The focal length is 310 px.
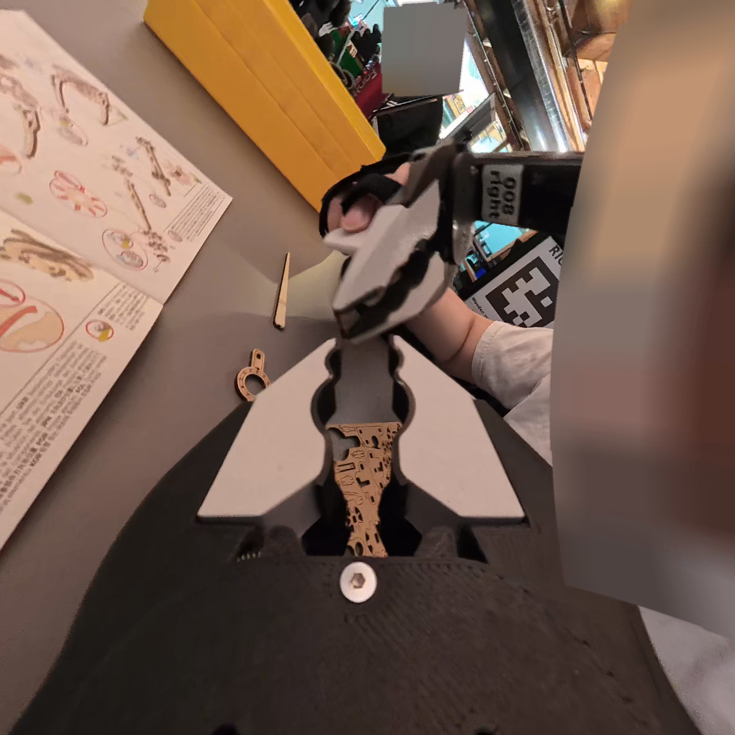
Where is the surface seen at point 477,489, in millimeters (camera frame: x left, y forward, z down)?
(-24, 69, 27)

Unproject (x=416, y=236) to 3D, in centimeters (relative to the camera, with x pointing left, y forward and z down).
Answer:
(-2.8, 17.3, -7.4)

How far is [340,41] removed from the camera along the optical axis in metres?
1.55

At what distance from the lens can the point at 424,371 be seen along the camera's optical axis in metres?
0.11

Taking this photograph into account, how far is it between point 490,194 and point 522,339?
22.0 centimetres

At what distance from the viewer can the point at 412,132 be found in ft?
5.71

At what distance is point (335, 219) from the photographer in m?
0.23

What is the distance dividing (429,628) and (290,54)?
446mm

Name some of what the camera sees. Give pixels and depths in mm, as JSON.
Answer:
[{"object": "wooden stick", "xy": [281, 290], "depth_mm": 263}, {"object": "yellow box", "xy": [270, 87], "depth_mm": 329}]

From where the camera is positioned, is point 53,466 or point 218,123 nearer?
point 53,466

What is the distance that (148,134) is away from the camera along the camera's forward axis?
0.748 ft

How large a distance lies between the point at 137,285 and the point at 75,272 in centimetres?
3.3

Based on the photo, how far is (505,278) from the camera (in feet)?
2.60

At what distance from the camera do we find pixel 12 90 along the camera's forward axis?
16.0 centimetres

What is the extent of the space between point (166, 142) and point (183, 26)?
0.17m

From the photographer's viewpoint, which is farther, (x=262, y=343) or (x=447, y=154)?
(x=262, y=343)

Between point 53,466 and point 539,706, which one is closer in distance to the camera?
point 539,706

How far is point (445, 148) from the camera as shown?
0.592 ft
